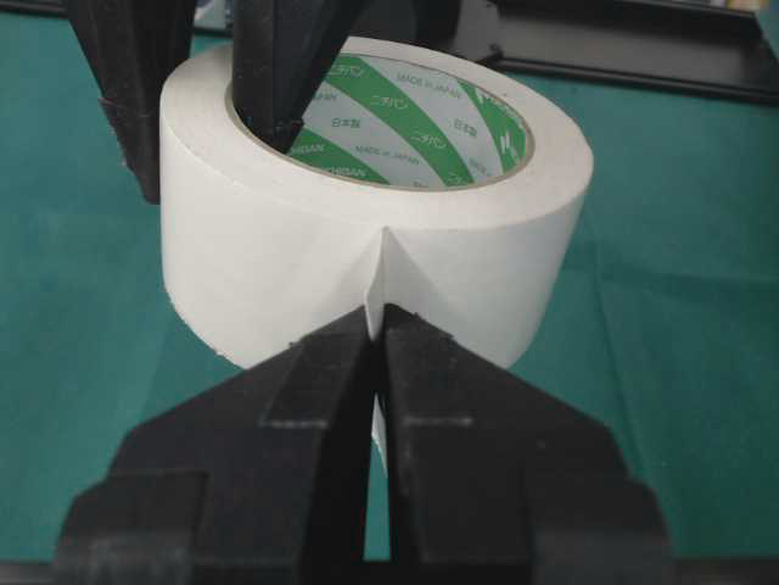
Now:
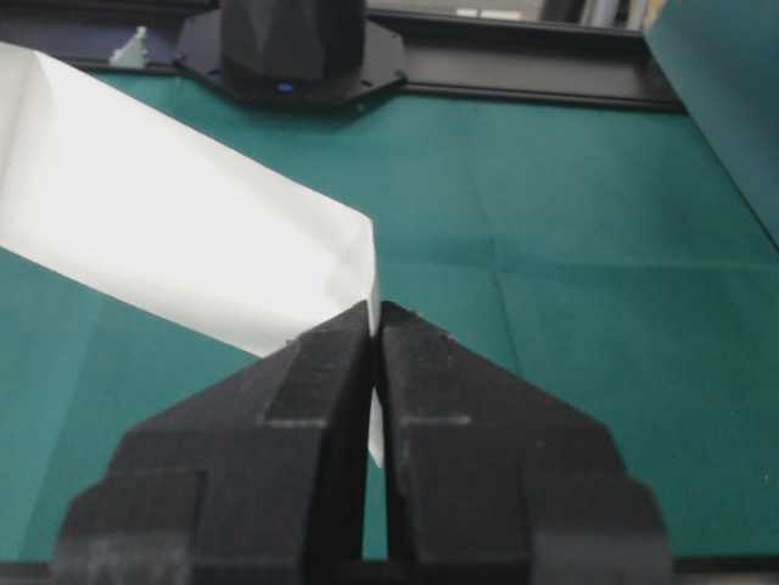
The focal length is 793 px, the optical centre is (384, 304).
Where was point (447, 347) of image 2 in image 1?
on the gripper
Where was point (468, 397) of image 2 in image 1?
on the gripper
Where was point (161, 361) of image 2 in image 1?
hidden
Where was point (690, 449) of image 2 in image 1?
out of view
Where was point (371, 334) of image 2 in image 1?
on the gripper
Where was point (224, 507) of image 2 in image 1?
on the gripper
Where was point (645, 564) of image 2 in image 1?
on the gripper
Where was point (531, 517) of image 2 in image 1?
on the gripper
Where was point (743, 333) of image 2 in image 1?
out of view
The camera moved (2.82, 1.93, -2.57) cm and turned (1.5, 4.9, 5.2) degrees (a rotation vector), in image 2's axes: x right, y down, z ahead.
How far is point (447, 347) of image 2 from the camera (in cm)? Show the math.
In image 1: it moves with the camera, so can't triangulate
Estimated depth ≈ 12.4 cm
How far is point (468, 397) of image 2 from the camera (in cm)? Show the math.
In image 1: it moves with the camera, so can't triangulate
Estimated depth ≈ 10.0 cm
